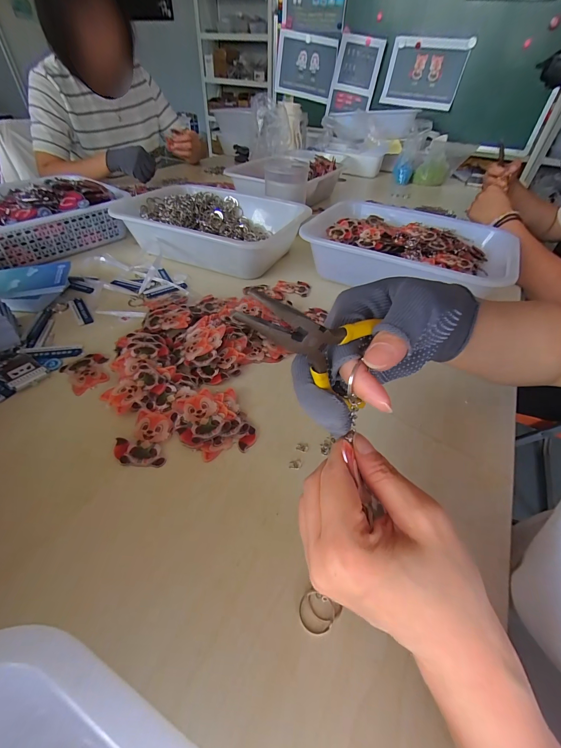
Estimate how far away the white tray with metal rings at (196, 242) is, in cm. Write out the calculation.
Endpoints: (108, 209), (292, 245)
Real span ~ 37.6 cm
Span in the image = sqrt((292 - 108)**2 + (245 - 209)**2) = 187 px
Focal length ~ 300 px
Depth = focal length * real span / span in the image = 300 * 37.6 / 187 = 60.3 cm
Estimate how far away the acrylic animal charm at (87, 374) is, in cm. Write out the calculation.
Endpoints: (69, 381), (108, 360)
Real span ~ 5.4 cm
Span in the image = sqrt((108 - 69)**2 + (381 - 360)**2) = 44 px
Depth = focal length * real span / span in the image = 300 * 5.4 / 44 = 36.8 cm
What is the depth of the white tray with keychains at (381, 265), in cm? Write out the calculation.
Endpoints: (299, 236), (519, 253)
Real span ~ 40.0 cm
Span in the image = sqrt((519 - 299)**2 + (253 - 236)**2) = 221 px
Depth = focal length * real span / span in the image = 300 * 40.0 / 221 = 54.3 cm
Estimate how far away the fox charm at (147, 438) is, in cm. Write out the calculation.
Endpoints: (116, 438), (169, 438)
Real span ~ 5.2 cm
Span in the image = 169 - 116 = 53 px
Depth = focal length * real span / span in the image = 300 * 5.2 / 53 = 29.4 cm
